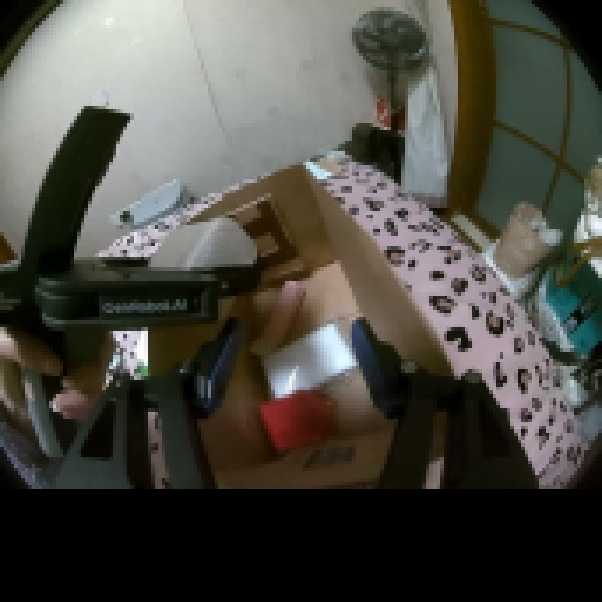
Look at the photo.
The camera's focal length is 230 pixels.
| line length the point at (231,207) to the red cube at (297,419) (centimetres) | 20 |
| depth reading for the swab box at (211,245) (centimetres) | 13 |
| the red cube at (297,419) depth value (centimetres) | 16 |
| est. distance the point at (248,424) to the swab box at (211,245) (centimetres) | 16 |
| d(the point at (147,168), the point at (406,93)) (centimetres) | 136 |
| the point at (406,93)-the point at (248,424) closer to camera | point at (248,424) |
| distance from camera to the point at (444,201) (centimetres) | 102 |
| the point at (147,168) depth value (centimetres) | 96 |
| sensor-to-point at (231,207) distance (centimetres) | 21 |
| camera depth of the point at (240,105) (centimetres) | 91 |
